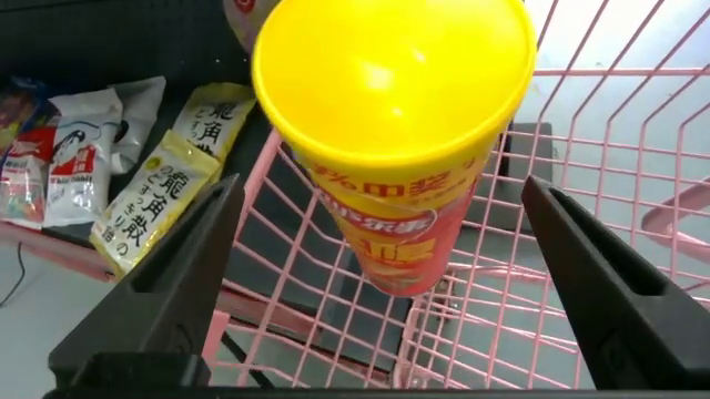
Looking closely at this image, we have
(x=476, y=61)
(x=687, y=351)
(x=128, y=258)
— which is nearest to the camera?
(x=687, y=351)

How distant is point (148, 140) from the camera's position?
58.9cm

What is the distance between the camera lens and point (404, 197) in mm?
100

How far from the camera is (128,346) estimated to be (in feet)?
0.21

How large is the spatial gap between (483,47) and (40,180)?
2.433 feet

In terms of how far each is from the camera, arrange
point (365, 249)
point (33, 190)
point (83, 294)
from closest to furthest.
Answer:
point (365, 249) → point (33, 190) → point (83, 294)

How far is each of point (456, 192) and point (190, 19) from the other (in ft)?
1.61

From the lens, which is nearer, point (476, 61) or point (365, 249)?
point (476, 61)

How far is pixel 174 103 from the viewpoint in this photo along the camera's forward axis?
60.8 cm

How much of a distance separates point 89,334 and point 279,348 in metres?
0.93

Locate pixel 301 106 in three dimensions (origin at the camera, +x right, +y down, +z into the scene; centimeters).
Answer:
(-1.3, -2.2, 8.6)

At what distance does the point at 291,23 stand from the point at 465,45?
0.04 m

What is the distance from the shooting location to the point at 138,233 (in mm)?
472

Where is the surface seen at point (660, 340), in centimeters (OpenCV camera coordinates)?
(5.4, 2.5, 6.5)

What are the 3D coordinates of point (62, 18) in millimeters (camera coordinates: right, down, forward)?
(-443, -279, 556)

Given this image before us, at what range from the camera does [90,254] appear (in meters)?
0.53

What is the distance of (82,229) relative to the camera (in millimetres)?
538

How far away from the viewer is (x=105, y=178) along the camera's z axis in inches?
21.50

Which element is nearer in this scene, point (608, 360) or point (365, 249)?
point (608, 360)

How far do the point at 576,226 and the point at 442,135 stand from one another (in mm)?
46

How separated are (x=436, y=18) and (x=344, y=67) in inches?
1.02

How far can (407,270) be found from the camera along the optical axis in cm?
18.1

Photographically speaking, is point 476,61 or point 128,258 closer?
point 476,61
